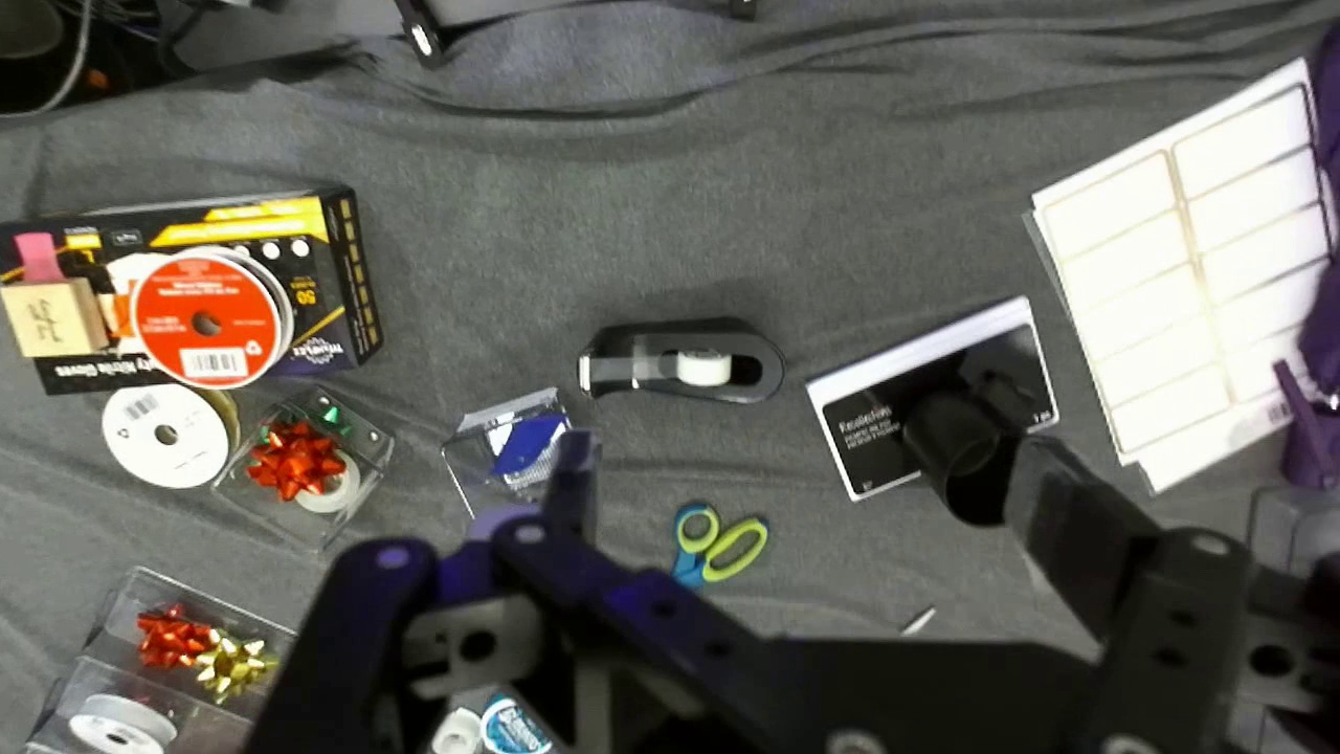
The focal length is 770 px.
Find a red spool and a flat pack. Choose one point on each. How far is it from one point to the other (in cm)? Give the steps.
Red spool: pixel (210, 294), depth ≈ 53.5 cm
Flat pack: pixel (867, 449), depth ≈ 68.7 cm
Difference in the image plane ≈ 51.1 cm
Depth difference = 68.7 − 53.5 = 15.2 cm
Distance = √(difference in the image plane² + depth difference²) = √(51.1² + 15.2²) = 53.3 cm
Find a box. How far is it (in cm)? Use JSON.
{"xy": [317, 250], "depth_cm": 55.7}
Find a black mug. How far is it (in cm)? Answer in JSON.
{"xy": [957, 445], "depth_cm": 59.3}
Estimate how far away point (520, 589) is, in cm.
10.8
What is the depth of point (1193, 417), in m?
0.71
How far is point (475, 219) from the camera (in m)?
0.61
